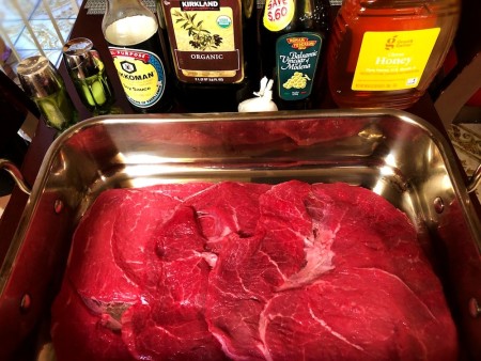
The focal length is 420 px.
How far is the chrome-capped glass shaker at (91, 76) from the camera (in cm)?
43.7
